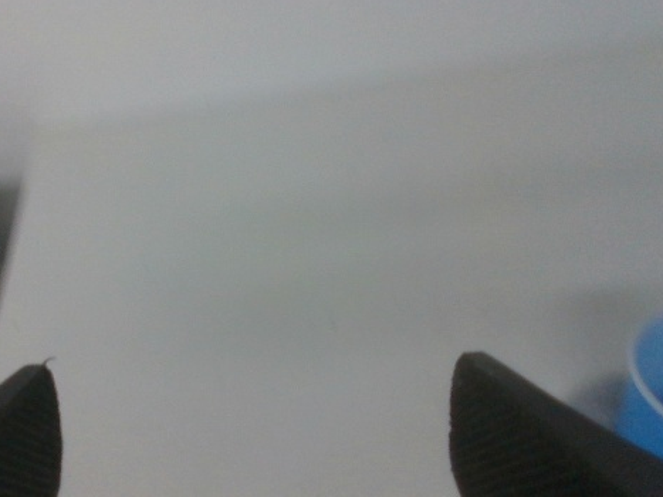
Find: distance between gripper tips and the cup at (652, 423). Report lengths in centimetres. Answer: 24.8cm
